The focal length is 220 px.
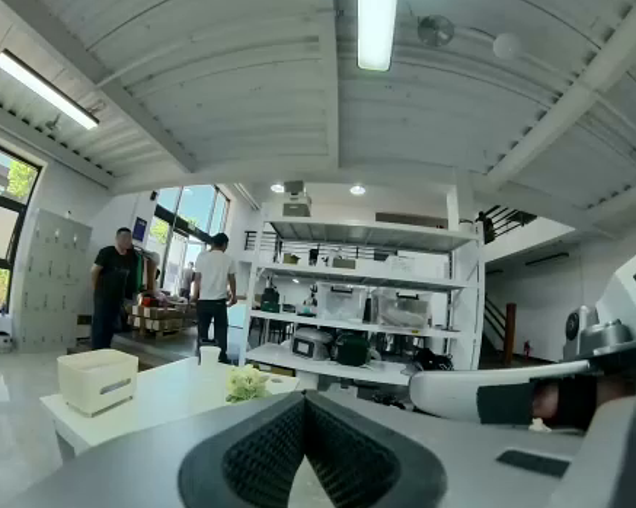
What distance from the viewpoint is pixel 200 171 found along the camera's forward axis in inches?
103.37

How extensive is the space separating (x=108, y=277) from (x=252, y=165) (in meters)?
2.130

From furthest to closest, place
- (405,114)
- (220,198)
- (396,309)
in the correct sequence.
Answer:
(220,198) → (405,114) → (396,309)

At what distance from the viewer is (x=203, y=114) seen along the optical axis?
1896 mm

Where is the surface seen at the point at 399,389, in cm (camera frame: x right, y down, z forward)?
(82.8, 130.0, 184.8)

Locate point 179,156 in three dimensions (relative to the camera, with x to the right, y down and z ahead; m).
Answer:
(-1.661, -1.256, 2.343)

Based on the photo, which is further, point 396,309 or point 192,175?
point 192,175

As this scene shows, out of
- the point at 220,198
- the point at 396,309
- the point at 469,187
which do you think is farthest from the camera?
the point at 220,198

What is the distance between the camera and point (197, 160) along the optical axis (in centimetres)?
266.0

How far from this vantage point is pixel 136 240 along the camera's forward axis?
3.430 m

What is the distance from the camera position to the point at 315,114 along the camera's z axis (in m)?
1.938

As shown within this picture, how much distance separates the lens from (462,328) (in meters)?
1.929

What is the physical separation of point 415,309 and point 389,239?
2.550 ft

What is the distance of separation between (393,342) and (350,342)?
118.84 inches

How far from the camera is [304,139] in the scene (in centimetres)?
227.5

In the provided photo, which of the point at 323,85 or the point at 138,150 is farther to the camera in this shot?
the point at 138,150

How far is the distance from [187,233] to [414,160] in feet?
17.403

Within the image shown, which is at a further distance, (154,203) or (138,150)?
(154,203)

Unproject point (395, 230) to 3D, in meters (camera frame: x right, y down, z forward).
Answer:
(0.643, -0.202, 1.812)

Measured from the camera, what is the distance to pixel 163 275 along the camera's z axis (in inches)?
171.70

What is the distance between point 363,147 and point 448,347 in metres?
2.297

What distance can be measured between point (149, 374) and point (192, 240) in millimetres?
5682

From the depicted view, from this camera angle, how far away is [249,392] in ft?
2.031
